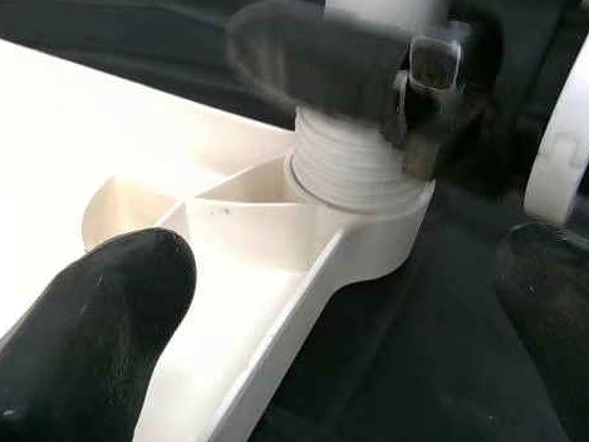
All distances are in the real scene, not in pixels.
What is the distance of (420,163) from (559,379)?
0.058 meters

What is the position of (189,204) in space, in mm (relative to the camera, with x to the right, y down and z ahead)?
(-42, -7, 202)

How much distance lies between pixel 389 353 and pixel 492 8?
134 mm

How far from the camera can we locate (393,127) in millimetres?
125

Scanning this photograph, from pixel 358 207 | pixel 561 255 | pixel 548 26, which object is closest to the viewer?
pixel 561 255

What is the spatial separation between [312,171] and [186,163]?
0.084 meters

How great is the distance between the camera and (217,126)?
24.2 cm

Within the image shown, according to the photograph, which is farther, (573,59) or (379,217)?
(379,217)

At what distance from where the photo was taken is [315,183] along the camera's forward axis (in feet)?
0.653

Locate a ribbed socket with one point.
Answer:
(352, 171)

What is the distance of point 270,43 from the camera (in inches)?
5.49

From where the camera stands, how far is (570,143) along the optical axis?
10.3 cm

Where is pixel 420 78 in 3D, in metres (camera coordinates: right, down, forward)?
(0.029, -0.033, 0.117)

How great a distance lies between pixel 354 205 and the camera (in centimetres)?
19.7

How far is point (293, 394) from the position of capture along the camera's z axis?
7.44 inches

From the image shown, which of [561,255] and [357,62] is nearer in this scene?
[561,255]

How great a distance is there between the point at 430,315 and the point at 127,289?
16.5cm

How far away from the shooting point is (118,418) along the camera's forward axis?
0.069 metres
